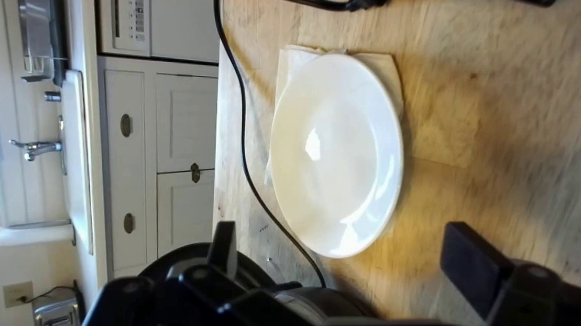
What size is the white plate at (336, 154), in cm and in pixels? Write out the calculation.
True size: about 17.2 cm
Edge pixels: (326, 256), (346, 54)
Size in the image = sqrt((346 - 326)^2 + (256 - 54)^2) = 203 px
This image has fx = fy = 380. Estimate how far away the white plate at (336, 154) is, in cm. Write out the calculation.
Depth = focal length * true size / size in the image = 380 * 17.2 / 203 = 32.2 cm
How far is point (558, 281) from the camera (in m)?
0.113
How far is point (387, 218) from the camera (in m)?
0.283
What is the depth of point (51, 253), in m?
1.870
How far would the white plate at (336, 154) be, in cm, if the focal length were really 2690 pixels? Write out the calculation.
Depth = focal length * true size / size in the image = 2690 * 17.2 / 203 = 227.9 cm
